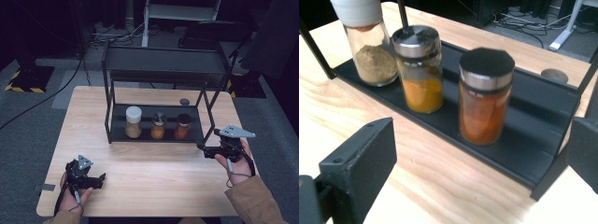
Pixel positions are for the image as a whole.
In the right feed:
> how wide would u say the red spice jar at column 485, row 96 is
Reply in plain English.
roughly 5.2 centimetres
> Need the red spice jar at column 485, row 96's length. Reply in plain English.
Around 11.2 centimetres long.
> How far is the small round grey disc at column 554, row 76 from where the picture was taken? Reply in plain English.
Maybe 37.2 centimetres.
